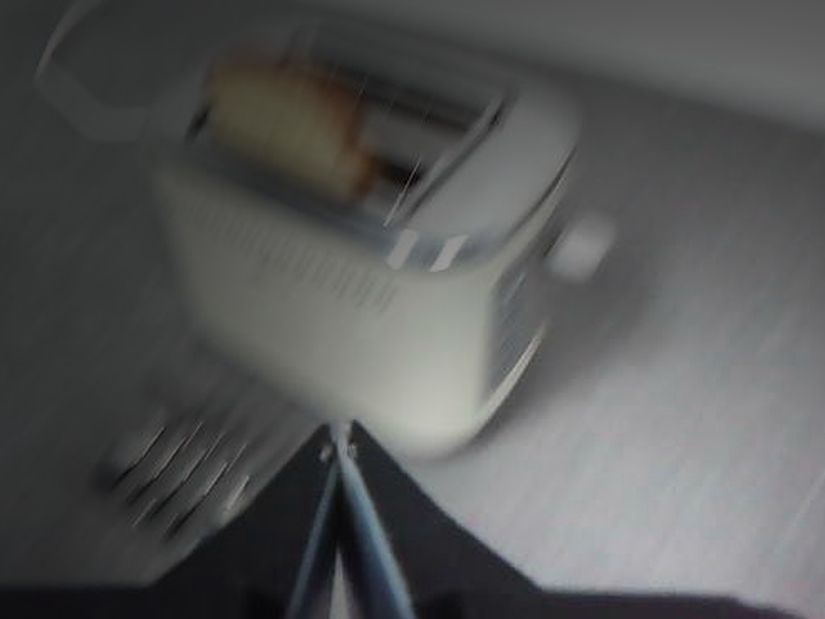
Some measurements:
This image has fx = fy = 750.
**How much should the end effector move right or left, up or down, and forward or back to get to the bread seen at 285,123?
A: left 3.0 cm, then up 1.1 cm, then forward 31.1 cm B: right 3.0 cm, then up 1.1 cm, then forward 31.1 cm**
A

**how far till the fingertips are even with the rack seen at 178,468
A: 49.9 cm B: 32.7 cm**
B

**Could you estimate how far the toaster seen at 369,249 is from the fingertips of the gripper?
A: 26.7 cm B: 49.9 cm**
A

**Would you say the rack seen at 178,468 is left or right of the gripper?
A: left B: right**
A

